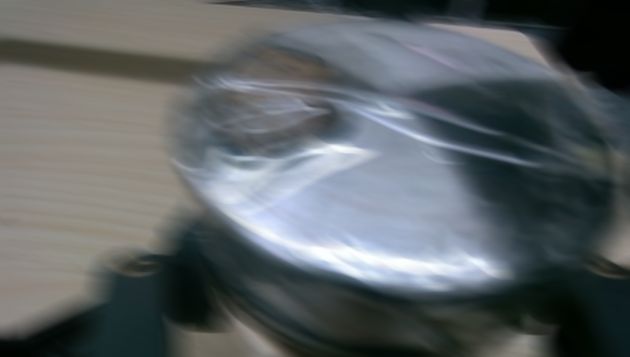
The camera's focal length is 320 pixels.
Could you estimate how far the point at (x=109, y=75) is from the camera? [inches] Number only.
8.9
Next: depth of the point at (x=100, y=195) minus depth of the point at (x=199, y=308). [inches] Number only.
3.0
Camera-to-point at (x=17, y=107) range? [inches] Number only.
7.7
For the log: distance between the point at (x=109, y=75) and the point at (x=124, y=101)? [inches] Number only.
1.5
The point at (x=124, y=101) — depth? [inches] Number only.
8.1
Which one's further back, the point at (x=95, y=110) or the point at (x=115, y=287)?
point at (x=95, y=110)
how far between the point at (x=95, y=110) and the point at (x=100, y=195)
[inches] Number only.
2.8
